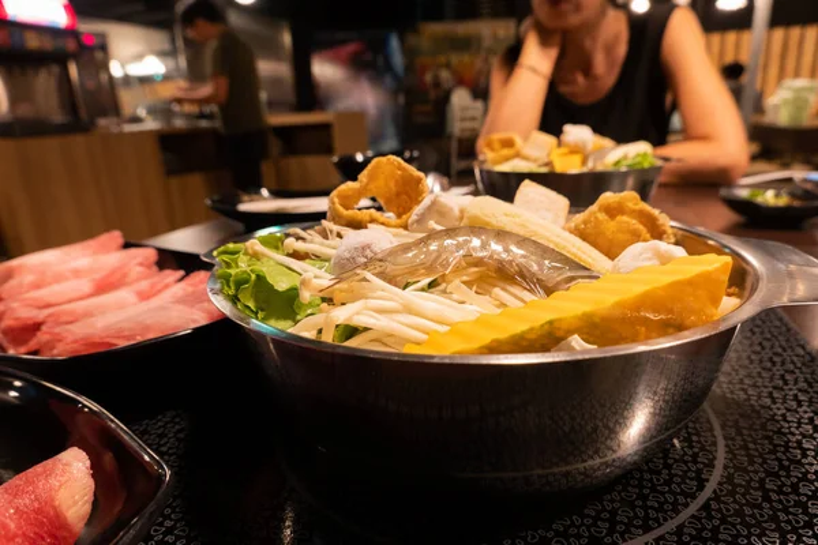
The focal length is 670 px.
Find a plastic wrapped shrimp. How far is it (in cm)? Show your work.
Pixel: (472, 255)
Edges: (338, 277), (597, 274)
Apparent span = √((597 - 338)² + (277 - 274)²) = 259 px
Actual span ≈ 10.2 cm
Depth = focal length × actual span / apparent span = 670 × 10.2 / 259 = 26.4 cm
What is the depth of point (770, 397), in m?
0.294
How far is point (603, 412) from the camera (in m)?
0.207
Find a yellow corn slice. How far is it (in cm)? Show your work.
Pixel: (533, 230)
Edges: (469, 203), (611, 263)
Apparent span = √((611 - 469)² + (263 - 203)²) = 154 px
Actual span ≈ 6.8 cm
Depth = focal length × actual span / apparent span = 670 × 6.8 / 154 = 29.6 cm
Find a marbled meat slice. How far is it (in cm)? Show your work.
Pixel: (137, 320)
Edges: (40, 350), (209, 299)
Apparent span = √((209 - 40)² + (350 - 299)²) = 177 px
Actual span ≈ 8.5 cm
Depth = focal length × actual span / apparent span = 670 × 8.5 / 177 = 32.2 cm
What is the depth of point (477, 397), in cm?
19.9
